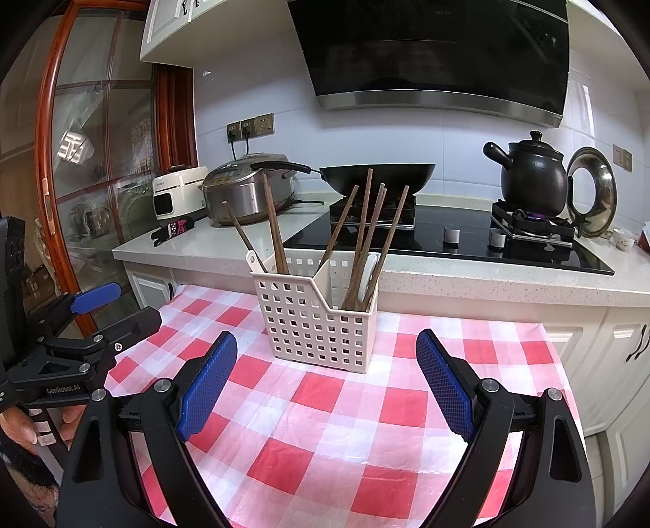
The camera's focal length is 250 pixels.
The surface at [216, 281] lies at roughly 56 cm from the camera.
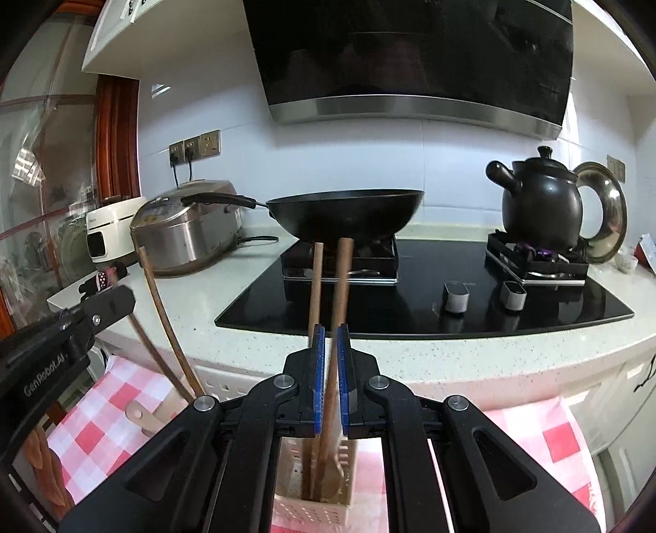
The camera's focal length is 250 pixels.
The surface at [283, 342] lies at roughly 30 cm from the camera.
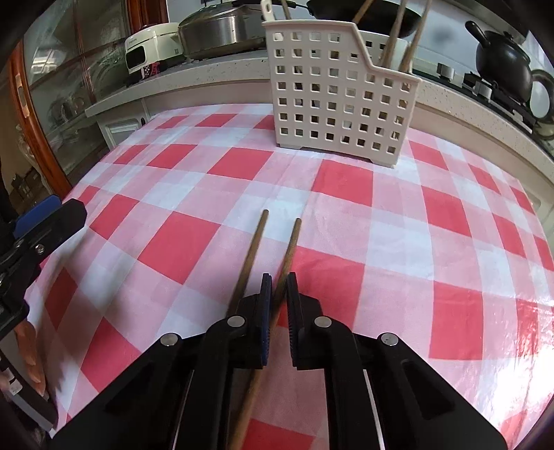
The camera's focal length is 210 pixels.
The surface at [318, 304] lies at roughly 10 cm from the camera.
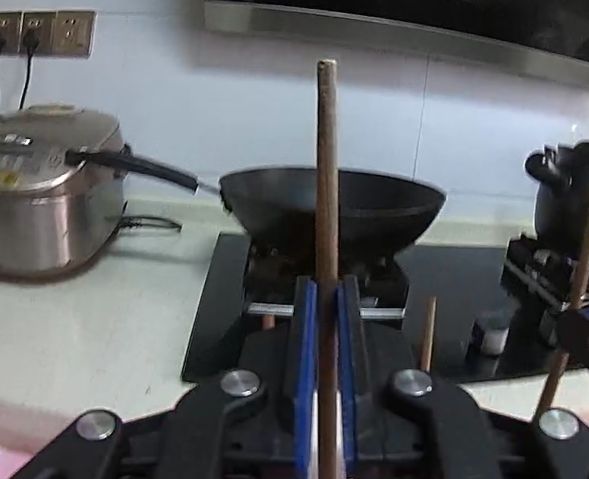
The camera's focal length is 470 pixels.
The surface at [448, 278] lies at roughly 73 cm from the camera.
